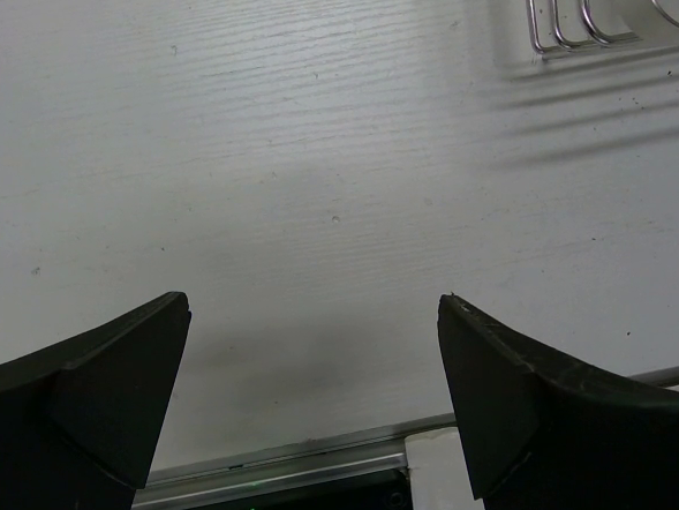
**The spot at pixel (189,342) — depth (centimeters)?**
25.9 centimetres.

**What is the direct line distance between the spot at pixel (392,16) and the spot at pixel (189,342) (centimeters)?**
21.2 centimetres.

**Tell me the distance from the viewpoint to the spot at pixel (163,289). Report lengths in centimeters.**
25.3 centimetres.

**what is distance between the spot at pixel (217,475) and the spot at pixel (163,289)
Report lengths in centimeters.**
12.1 centimetres.

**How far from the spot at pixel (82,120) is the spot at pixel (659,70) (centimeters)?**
32.1 centimetres.

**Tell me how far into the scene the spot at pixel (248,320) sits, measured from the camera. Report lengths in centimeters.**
26.0 centimetres.

